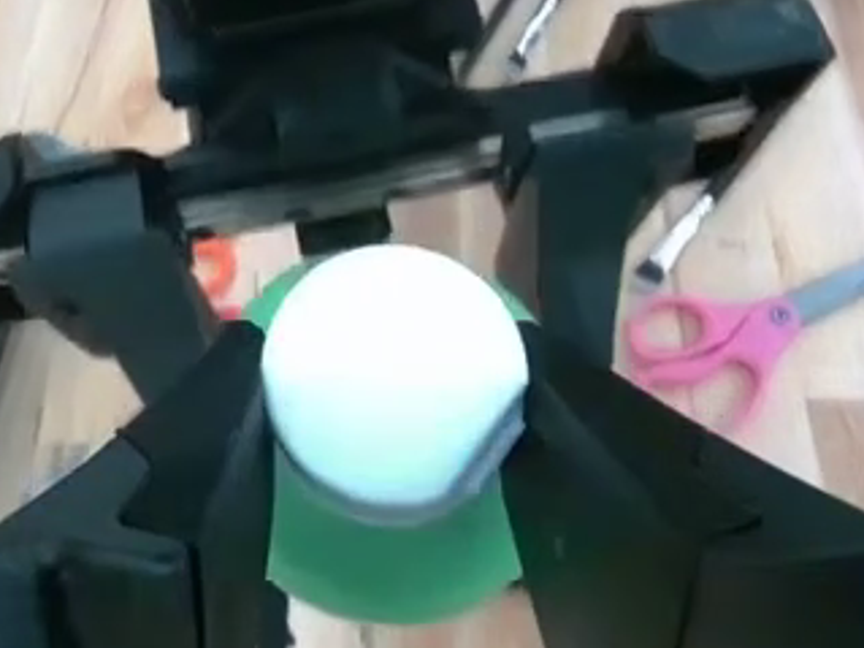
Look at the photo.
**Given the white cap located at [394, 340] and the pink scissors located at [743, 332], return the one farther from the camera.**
pink scissors

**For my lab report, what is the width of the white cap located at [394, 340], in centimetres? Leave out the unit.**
2.6

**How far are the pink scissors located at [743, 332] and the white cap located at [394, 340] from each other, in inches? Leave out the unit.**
12.2

